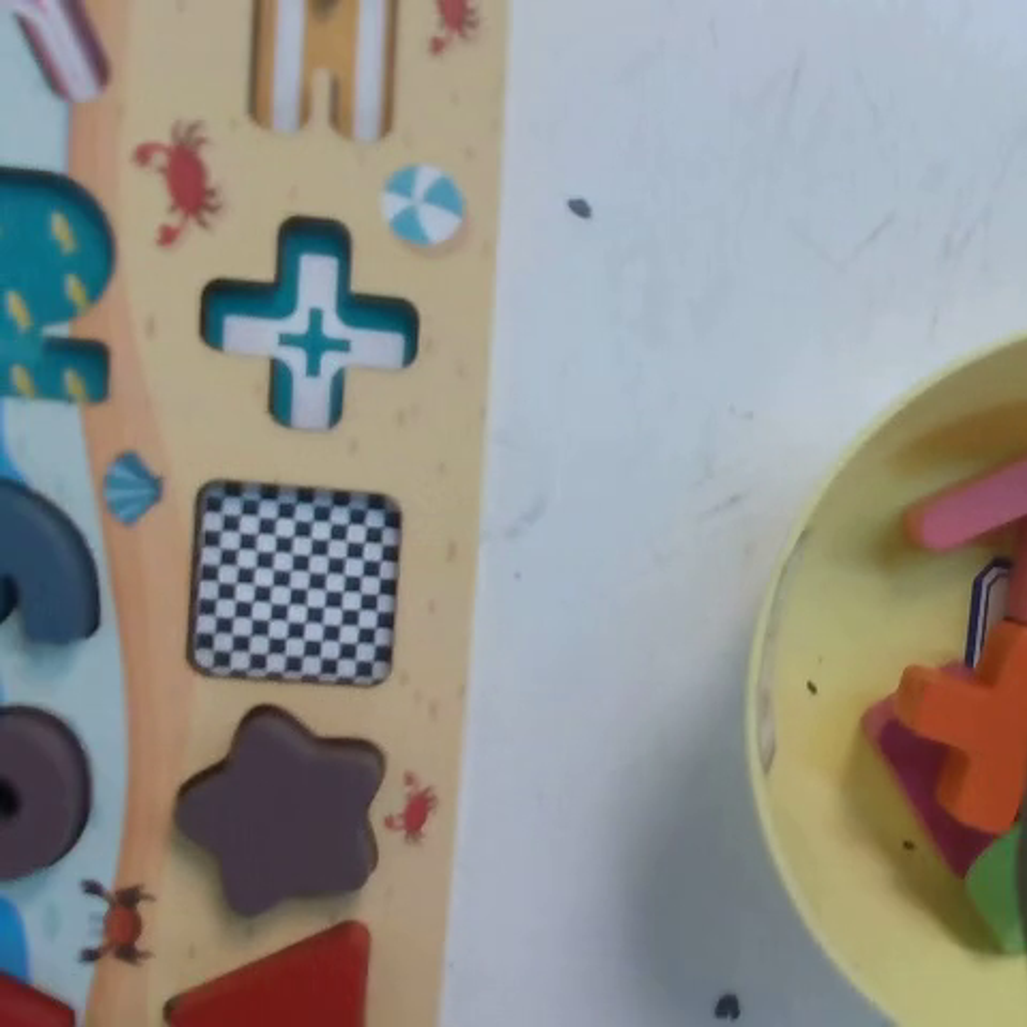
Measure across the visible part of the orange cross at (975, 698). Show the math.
Physical size ≈ 3.2 cm
Edges: (939, 801), (1002, 624)
Size in the image = √((1002 − 939)² + (801 − 624)²) = 188 px
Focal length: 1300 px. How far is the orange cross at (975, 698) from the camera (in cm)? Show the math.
Depth = focal length × physical size / size in the image = 1300 × 3.2 / 188 = 22.1 cm
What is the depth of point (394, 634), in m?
0.226
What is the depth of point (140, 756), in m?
0.224
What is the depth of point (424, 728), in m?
0.227
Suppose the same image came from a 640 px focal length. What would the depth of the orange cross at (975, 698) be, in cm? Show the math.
Depth = focal length × physical size / size in the image = 640 × 3.2 / 188 = 10.9 cm
